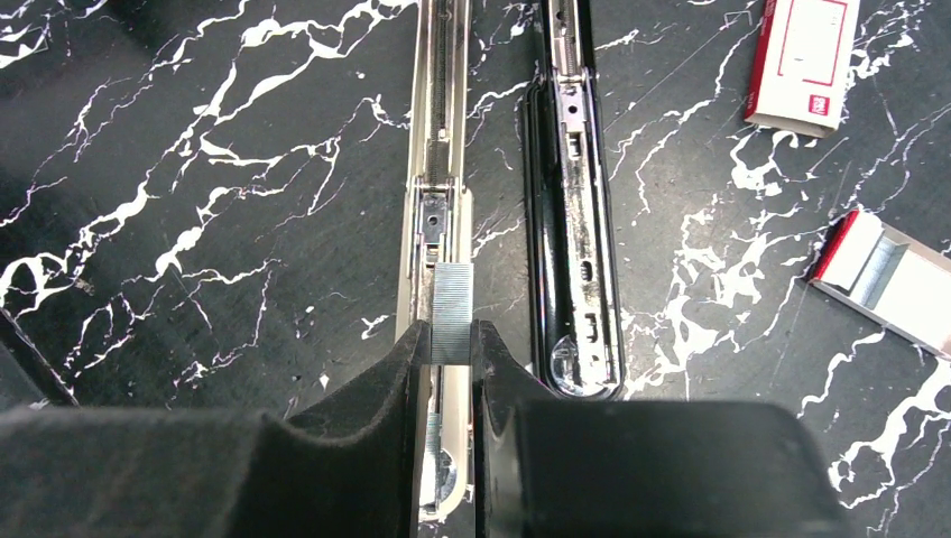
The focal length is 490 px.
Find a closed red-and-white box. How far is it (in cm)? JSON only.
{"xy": [802, 56], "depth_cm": 22.9}
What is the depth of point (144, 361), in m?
0.232
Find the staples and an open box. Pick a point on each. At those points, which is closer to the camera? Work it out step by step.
Staples: pixel (453, 303), depth ≈ 15.4 cm
Open box: pixel (886, 275), depth ≈ 22.1 cm
Depths: 15.4 < 22.1
Answer: staples
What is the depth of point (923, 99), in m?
0.236
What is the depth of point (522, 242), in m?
0.234
